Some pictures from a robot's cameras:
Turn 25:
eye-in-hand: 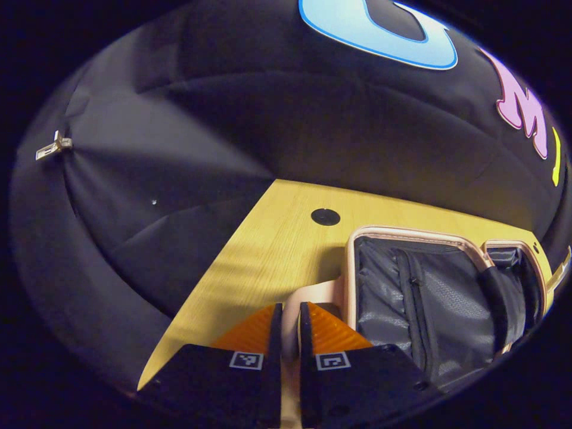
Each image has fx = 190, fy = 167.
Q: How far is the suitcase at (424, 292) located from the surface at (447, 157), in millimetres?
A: 306
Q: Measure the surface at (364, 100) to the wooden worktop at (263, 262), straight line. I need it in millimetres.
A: 325
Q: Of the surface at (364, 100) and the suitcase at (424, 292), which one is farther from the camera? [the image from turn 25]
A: surface at (364, 100)
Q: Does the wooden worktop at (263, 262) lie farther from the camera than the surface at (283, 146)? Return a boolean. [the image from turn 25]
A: false
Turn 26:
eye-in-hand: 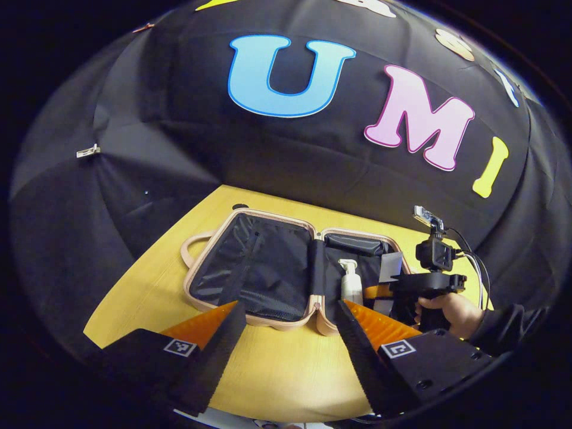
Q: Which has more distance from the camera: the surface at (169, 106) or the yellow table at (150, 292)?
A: surface at (169, 106)
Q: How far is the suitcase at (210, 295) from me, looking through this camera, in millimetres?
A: 293
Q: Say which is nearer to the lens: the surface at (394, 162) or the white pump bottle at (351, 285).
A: white pump bottle at (351, 285)
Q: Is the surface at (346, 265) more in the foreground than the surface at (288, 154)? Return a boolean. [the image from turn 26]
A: true
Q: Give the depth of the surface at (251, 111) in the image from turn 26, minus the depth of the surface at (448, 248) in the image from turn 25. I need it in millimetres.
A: 226
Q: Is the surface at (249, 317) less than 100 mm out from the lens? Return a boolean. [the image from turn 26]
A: false
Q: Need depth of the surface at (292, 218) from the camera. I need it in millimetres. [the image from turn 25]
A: 341
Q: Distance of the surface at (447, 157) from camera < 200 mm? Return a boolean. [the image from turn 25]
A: false
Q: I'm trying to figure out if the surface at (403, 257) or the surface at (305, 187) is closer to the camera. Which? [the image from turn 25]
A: surface at (403, 257)
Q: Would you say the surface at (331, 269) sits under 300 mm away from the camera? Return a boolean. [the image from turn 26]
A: false
